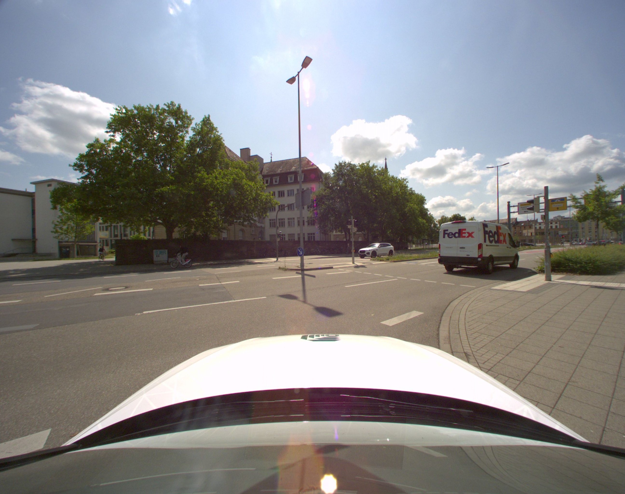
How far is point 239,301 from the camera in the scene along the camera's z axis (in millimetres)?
6266

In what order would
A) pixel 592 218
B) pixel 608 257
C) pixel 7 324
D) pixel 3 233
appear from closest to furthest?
pixel 7 324
pixel 608 257
pixel 592 218
pixel 3 233

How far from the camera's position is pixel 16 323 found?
464 cm

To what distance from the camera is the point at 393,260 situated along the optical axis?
18.4m

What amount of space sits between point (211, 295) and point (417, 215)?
4992 centimetres

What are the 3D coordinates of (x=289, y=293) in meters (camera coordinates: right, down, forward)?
(-0.84, 1.45, 7.14)

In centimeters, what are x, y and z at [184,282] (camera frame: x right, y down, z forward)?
(-537, 146, 946)

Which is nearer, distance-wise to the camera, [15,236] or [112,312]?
[112,312]

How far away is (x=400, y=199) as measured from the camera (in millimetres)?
45683

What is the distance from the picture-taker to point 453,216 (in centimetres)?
7655

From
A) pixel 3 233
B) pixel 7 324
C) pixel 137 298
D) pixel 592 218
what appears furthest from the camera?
pixel 3 233

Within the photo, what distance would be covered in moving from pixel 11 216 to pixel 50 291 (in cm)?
5168

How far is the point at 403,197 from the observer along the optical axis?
43.7 metres

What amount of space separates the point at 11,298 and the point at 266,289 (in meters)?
7.22

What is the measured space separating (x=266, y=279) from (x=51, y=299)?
6394 millimetres

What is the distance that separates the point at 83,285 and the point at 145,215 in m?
21.4

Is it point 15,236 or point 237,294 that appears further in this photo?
point 15,236

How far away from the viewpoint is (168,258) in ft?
76.4

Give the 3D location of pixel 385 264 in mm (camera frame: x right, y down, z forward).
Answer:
(4837, 1317, 16411)

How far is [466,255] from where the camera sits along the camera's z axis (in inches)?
419

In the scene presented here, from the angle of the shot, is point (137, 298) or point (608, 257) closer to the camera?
point (137, 298)

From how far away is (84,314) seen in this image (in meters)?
5.19

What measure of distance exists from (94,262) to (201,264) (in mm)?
12364
